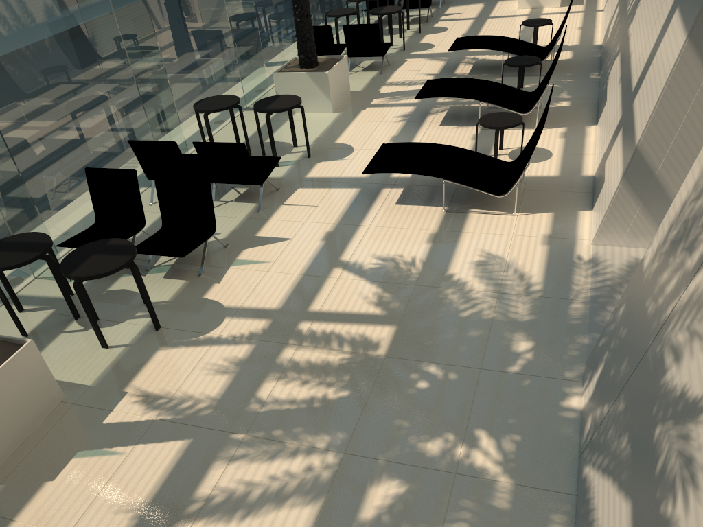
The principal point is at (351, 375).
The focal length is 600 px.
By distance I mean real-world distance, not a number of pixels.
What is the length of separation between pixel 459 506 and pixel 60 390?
11.5 feet

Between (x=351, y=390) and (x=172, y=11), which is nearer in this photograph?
(x=351, y=390)

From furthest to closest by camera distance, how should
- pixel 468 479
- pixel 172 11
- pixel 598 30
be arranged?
pixel 598 30
pixel 172 11
pixel 468 479

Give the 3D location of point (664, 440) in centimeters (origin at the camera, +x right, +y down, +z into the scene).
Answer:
(147, 31, 280)

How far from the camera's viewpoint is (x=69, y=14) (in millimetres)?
6816

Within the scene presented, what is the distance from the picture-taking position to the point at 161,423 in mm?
4856

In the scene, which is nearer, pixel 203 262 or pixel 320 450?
pixel 320 450

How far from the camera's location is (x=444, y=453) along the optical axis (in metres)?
4.32

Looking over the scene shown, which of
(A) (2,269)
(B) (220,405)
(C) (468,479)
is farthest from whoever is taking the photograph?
(A) (2,269)

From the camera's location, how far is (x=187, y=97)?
910cm

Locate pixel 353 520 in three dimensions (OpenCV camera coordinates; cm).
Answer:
(1, 97, 397)

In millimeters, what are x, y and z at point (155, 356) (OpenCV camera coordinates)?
(-1810, -170, 5529)

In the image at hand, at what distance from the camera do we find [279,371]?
17.0 feet

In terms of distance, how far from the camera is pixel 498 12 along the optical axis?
47.6ft

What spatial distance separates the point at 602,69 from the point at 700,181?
8.21m

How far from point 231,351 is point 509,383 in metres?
2.47

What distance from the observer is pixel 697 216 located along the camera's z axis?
10.8ft

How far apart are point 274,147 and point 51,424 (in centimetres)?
521

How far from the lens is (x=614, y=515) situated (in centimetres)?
316

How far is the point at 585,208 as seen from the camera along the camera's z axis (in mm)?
6840

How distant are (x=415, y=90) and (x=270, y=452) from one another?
27.9 ft

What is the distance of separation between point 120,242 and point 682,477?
502 centimetres

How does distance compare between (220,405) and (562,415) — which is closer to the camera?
(562,415)
